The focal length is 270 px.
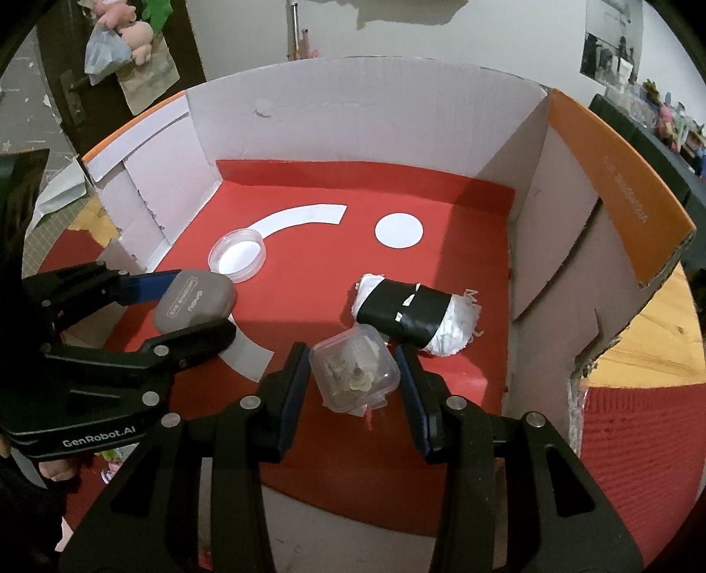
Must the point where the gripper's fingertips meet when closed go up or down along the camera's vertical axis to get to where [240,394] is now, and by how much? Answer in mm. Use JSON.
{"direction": "down", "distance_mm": 22}

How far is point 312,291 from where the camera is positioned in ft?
0.525

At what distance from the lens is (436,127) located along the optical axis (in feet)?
0.482

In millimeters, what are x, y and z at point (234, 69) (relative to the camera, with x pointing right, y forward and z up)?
(-588, 968, 1070)

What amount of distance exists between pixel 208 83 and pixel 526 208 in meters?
0.257

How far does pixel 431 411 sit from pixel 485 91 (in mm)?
164

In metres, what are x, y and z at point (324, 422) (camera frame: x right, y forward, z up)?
(-0.012, 0.113, -0.065)

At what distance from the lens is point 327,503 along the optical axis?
0.087 metres

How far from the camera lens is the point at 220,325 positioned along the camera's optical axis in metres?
0.128

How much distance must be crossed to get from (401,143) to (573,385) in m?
0.169

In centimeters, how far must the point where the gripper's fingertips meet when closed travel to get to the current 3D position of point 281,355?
3.9

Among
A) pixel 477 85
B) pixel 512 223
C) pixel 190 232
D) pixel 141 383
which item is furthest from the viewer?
pixel 190 232

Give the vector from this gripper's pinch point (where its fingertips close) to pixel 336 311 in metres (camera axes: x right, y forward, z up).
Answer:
(-0.009, 0.021, 0.020)

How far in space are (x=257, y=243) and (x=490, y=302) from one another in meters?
0.157

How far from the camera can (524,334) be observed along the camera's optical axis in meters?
0.121

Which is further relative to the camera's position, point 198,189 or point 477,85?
point 198,189

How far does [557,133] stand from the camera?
0.096m

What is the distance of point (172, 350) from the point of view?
4.01 inches

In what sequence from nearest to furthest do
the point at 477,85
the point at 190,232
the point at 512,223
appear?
the point at 477,85 → the point at 512,223 → the point at 190,232

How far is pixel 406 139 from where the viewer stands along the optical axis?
0.162 meters

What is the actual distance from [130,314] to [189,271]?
0.074m

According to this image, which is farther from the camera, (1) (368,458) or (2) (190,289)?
(2) (190,289)

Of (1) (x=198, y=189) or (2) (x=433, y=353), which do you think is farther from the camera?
(1) (x=198, y=189)

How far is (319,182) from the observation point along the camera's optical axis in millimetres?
209

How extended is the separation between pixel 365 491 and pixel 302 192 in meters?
0.209

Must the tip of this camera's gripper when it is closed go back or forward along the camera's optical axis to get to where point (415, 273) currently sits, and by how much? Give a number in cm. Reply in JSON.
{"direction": "forward", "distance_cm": 3.1}

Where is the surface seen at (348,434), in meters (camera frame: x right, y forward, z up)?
(-0.001, 0.108, -0.069)
